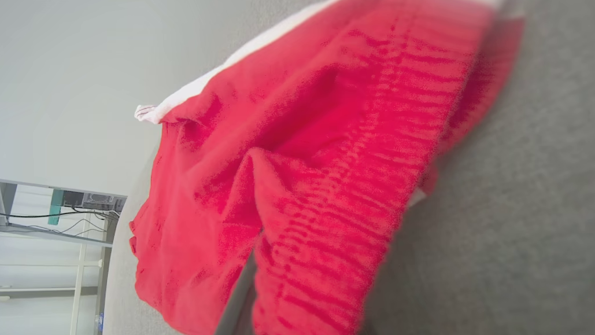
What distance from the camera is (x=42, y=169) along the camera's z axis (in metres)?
0.915

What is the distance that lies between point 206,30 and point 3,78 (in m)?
0.474

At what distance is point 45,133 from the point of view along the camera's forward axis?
2.543ft

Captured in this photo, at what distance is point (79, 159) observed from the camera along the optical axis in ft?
2.957

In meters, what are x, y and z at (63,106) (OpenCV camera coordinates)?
(-0.592, -0.154, 0.705)

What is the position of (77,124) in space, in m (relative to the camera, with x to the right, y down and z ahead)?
(-0.604, -0.119, 0.765)

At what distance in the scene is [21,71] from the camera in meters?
0.599

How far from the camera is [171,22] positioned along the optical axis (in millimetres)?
560

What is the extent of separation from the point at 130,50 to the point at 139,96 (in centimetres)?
14.0

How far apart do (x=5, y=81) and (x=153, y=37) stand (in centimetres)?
37.4

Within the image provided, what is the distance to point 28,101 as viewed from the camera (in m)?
0.674

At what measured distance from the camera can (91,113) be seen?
29.10 inches

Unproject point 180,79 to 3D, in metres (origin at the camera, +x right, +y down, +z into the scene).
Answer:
(-0.276, -0.206, 0.677)

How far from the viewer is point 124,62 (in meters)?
0.621

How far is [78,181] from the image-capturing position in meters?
1.015

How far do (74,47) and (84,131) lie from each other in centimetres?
30.1
